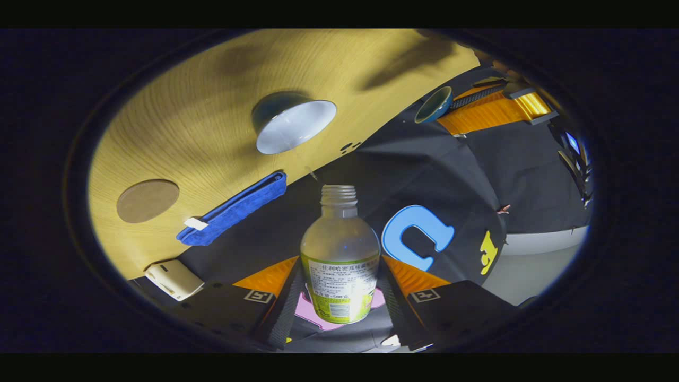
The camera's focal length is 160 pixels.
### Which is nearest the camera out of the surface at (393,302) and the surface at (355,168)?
surface at (393,302)

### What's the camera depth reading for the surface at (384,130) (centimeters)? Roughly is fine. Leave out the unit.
62

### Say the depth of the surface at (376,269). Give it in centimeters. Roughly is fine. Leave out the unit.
12

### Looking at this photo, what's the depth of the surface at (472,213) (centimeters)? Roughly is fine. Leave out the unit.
52

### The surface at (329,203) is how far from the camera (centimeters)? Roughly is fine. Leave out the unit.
12

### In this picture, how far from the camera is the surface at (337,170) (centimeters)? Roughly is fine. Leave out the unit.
57

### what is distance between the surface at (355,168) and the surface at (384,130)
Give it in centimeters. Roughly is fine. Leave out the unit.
26

